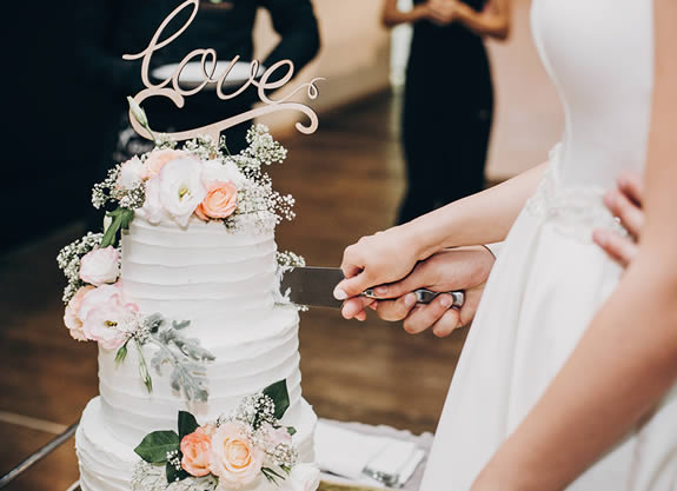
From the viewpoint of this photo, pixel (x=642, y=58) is 1052 millimeters away.
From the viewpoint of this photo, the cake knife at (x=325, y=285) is 1392 millimeters away.
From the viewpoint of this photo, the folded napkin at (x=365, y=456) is 1608 millimeters away.
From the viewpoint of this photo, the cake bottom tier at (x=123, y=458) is 1329 millimeters away.
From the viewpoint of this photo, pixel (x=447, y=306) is 1403 millimeters away.
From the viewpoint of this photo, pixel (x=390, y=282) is 1370 millimeters away.
